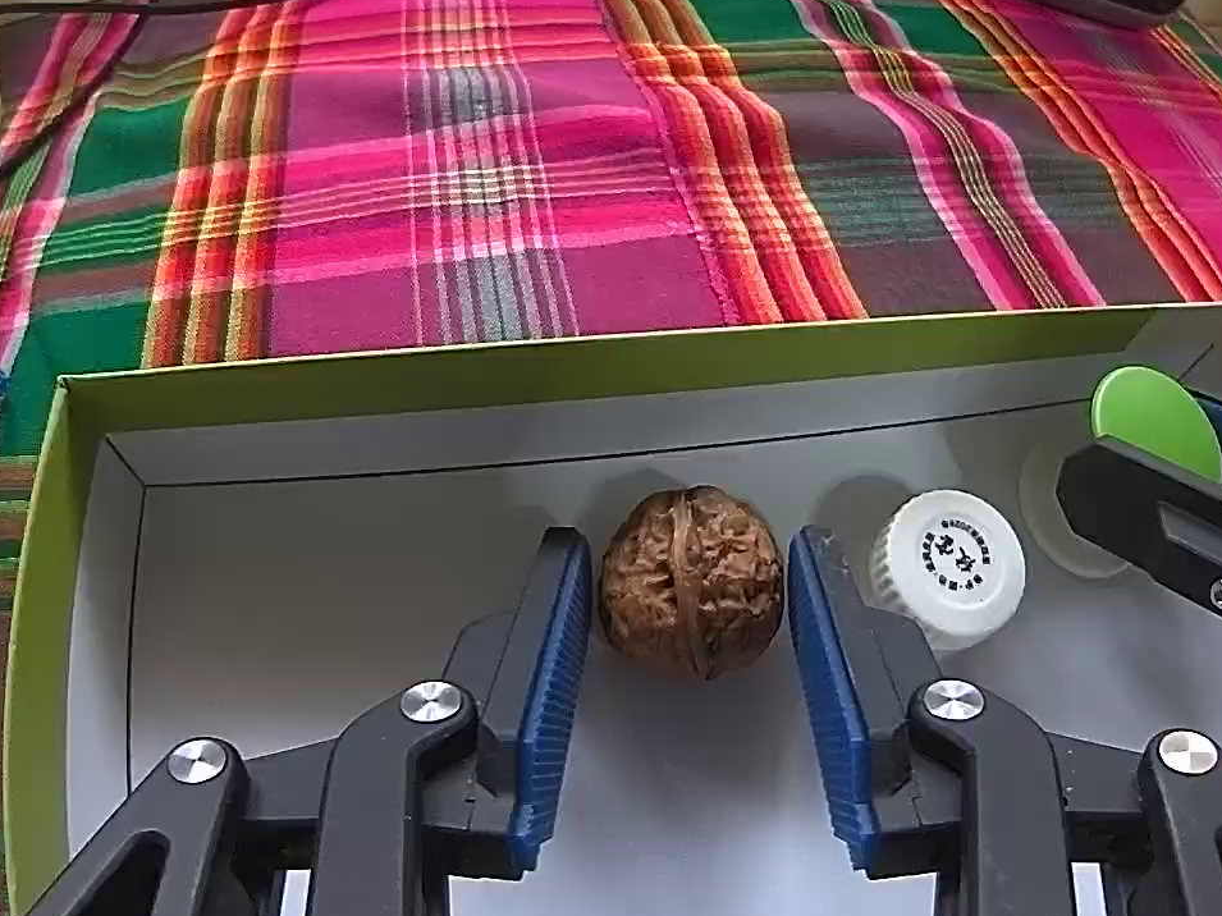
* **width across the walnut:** 2.7 centimeters
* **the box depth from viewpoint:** 11.0 centimeters
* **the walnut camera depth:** 10.6 centimeters
